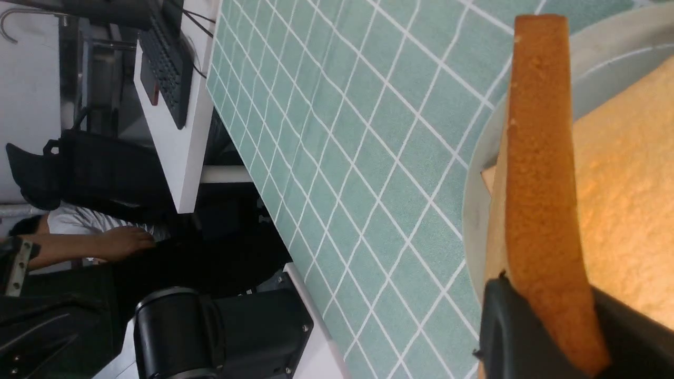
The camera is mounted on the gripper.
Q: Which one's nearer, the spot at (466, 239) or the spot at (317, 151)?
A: The spot at (466, 239), by the look of it.
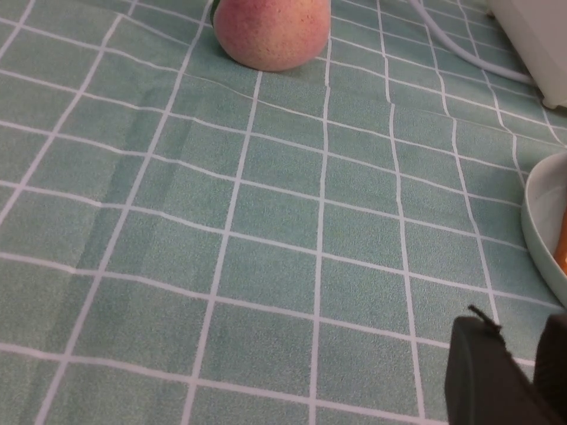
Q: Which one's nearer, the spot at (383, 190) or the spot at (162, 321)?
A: The spot at (162, 321), by the look of it.
